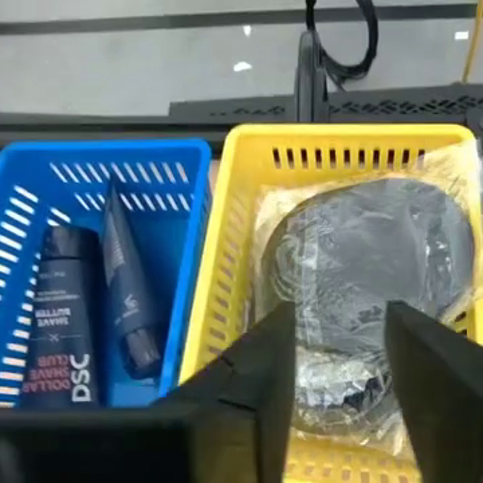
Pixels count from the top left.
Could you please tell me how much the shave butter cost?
Sorry, the photo can't show that.
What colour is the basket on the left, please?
The basket on the left is blue.
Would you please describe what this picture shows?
A gripper reaches over two plastic baskets, one blue with a dark bottle and a dark tube in it, and one yellow holding a dark, rounded item in clear plastic wrap.
